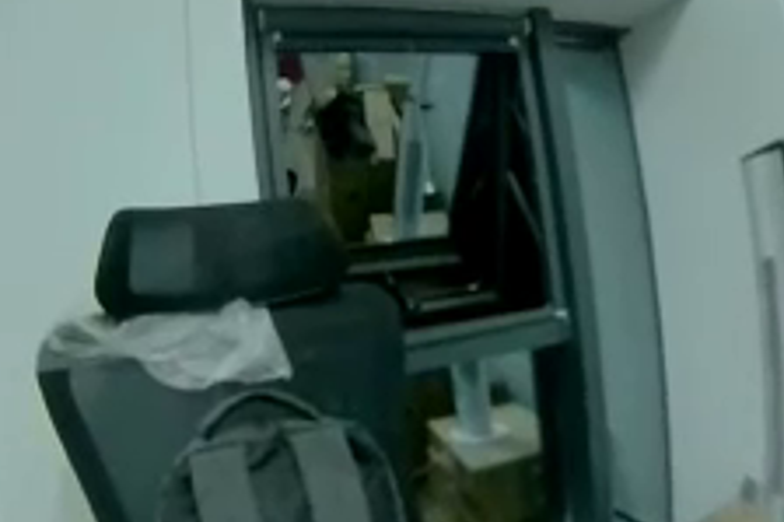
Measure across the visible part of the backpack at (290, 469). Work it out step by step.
Actual size ≈ 27.0 cm
Opposite edges: (158, 502), (379, 447)
Size in pixels = √((379 - 158)² + (502 - 447)²) = 228 px
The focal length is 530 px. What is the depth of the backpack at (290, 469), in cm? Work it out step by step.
Distance from the camera = focal length × actual size / size in pixels = 530 × 27.0 / 228 = 62.8 cm
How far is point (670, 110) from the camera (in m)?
1.52
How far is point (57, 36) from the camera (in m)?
0.85
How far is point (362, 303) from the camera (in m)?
0.87
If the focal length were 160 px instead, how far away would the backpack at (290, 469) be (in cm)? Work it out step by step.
Distance from the camera = focal length × actual size / size in pixels = 160 × 27.0 / 228 = 18.9 cm
